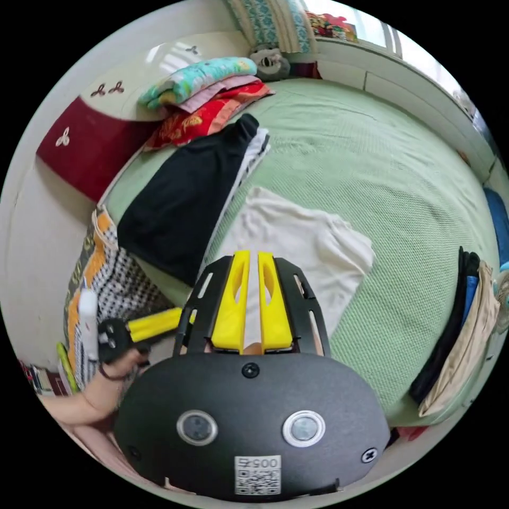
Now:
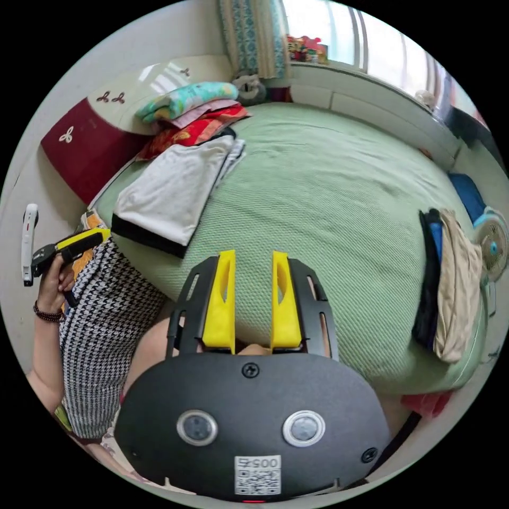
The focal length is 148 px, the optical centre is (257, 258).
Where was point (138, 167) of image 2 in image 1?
[148, 157]
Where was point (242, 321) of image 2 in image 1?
hidden
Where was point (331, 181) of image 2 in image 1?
[375, 197]
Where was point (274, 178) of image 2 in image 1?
[307, 188]
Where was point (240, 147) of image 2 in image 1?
[262, 140]
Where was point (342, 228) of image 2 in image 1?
[380, 270]
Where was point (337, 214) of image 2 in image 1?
[377, 250]
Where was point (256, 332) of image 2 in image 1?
hidden
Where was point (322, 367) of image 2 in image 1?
on the gripper
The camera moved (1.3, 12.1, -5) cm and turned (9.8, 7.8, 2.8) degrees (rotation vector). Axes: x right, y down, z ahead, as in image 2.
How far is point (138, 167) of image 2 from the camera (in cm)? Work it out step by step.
In image 1: (148, 157)
Lens distortion: too large to triangulate
Estimated depth: about 61.8 cm
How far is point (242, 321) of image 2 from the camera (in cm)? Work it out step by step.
In image 1: hidden, so can't triangulate
Estimated depth: about 26.5 cm
